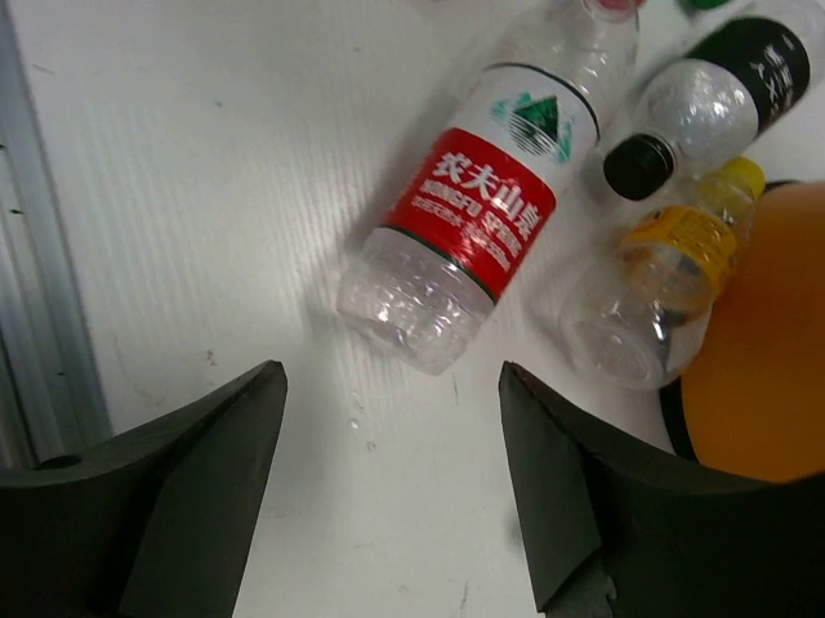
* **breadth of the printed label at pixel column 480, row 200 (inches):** 2.2
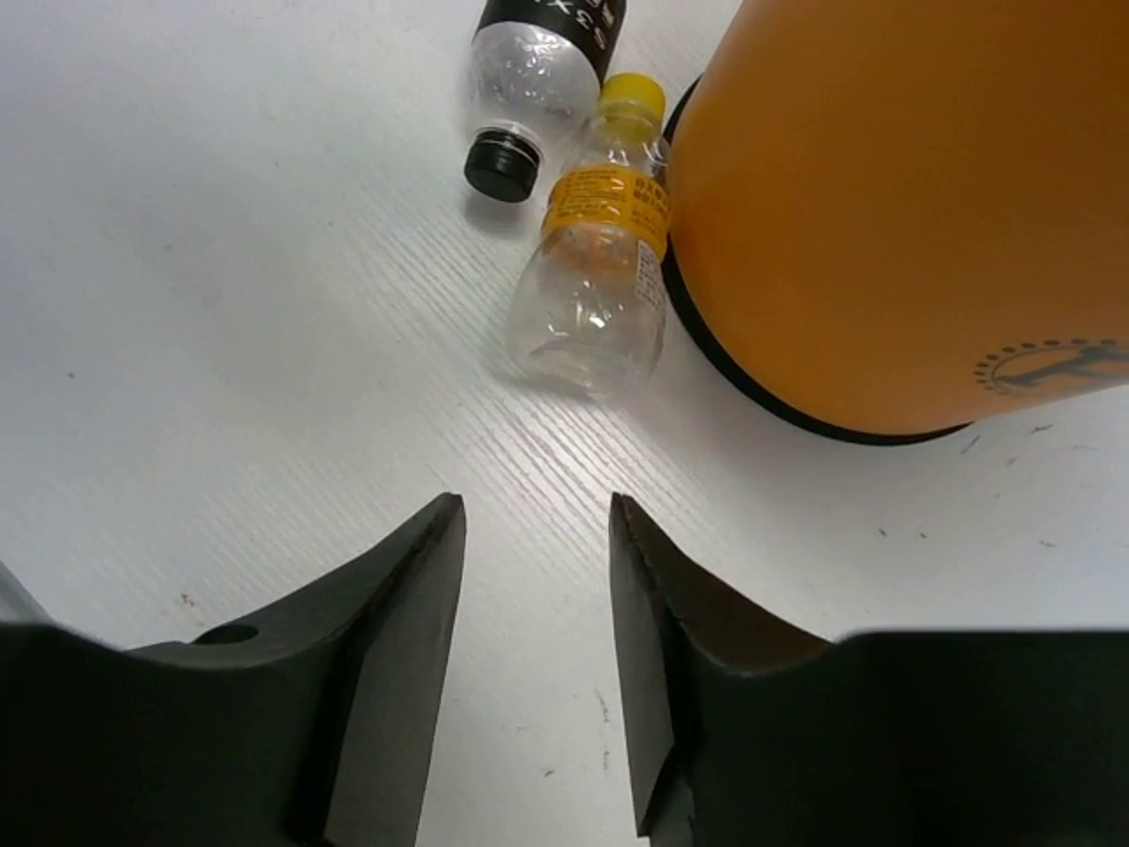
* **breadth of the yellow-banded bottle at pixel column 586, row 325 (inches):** 2.1
